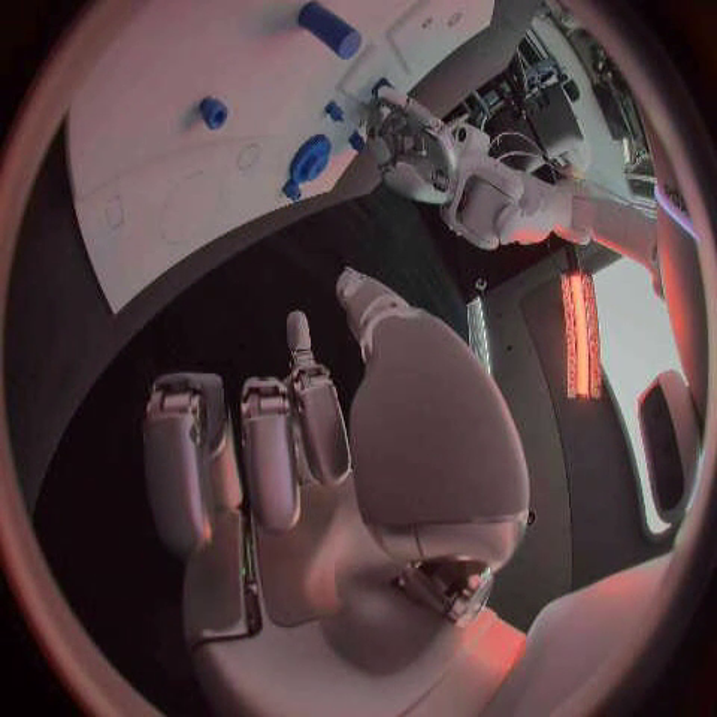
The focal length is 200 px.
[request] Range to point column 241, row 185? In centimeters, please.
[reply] Approximately 15.8 cm
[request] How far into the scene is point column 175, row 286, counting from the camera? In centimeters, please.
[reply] Approximately 18.4 cm
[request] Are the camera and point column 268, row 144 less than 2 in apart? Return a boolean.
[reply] False
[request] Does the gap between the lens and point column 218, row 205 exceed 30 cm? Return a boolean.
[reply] False
